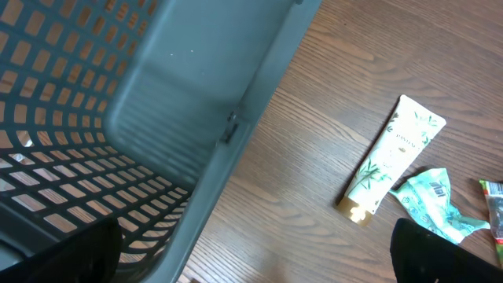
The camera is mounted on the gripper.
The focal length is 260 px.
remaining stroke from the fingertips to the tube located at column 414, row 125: 11.5 inches
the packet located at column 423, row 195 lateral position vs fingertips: 10.0 inches to the right
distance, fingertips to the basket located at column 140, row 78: 17.6 inches
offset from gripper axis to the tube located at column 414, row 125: 9.8 inches to the right / 3.0 inches down
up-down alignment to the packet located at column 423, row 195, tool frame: 6.5 inches down
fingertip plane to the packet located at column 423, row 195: 9.2 inches
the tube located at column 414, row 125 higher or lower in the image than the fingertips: higher
